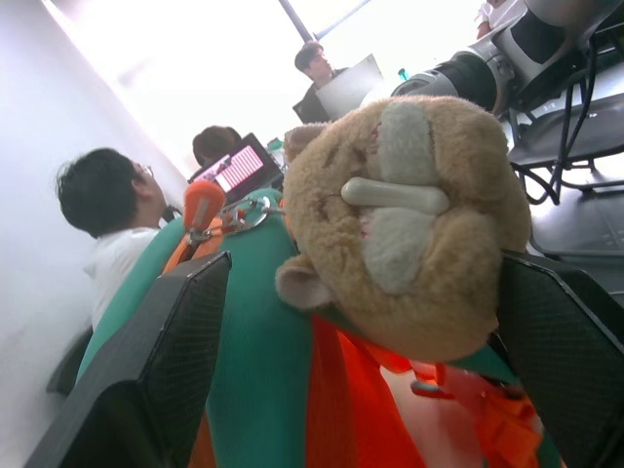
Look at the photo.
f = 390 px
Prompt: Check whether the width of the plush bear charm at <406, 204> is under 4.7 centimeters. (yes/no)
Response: No

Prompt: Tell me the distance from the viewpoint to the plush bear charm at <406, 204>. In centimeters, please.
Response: The estimated depth of the plush bear charm at <406, 204> from the camera is 9.8 centimeters.

